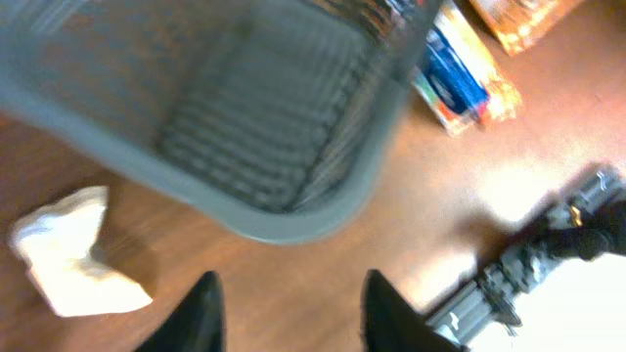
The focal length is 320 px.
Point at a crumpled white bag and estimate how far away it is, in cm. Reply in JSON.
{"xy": [64, 255], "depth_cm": 38.8}
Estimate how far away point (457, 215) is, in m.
0.52
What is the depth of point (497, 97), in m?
0.56
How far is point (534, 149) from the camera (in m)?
0.57
